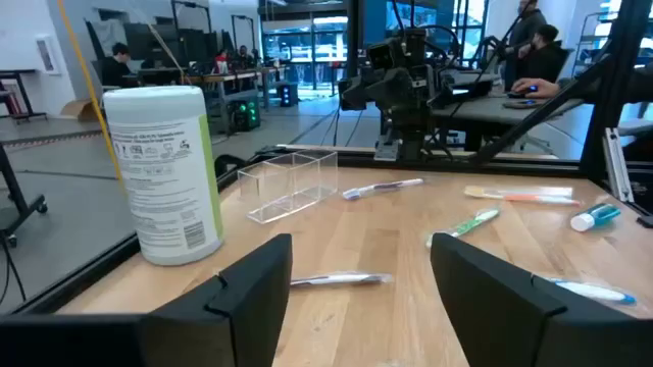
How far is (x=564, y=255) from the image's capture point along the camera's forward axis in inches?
16.34

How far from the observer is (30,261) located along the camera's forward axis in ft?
6.280

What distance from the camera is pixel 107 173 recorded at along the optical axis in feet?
10.829

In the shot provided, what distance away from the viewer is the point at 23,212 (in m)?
2.213

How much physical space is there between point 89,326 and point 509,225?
54.4 centimetres

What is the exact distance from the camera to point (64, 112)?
5.405 metres

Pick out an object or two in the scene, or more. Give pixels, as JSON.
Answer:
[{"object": "clear plastic cup", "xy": [291, 184]}]

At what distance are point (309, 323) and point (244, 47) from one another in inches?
225.54

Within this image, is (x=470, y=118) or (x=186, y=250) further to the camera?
(x=470, y=118)

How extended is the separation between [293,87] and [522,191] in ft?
18.679

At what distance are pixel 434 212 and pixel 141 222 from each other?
423 millimetres

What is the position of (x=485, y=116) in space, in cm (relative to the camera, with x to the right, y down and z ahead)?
(46.3, -20.8, 97.5)

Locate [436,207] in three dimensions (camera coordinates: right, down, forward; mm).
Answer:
(181, 35, 557)

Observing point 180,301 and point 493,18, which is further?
point 493,18

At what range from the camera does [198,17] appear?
5.144 metres

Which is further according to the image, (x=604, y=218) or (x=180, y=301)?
(x=604, y=218)

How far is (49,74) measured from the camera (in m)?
5.255

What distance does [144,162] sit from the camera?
36.1cm
